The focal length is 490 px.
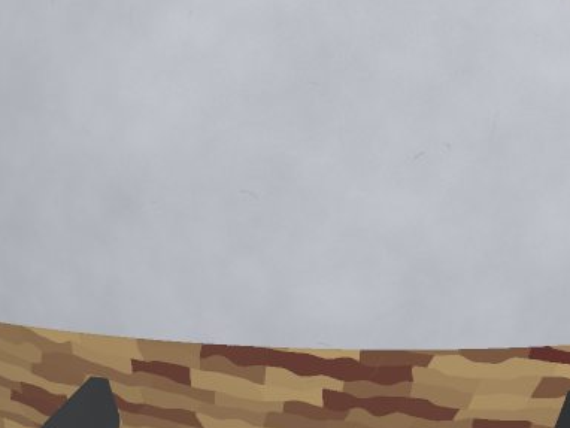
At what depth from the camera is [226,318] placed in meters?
0.233

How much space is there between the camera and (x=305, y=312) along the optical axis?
227 millimetres

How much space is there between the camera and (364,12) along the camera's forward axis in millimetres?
180

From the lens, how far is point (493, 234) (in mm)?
203

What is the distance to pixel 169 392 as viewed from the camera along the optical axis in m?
0.256

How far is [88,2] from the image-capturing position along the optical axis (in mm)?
191

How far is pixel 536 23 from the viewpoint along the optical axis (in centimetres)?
17.2

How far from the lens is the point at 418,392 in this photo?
0.777 feet

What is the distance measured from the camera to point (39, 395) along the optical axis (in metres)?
0.273
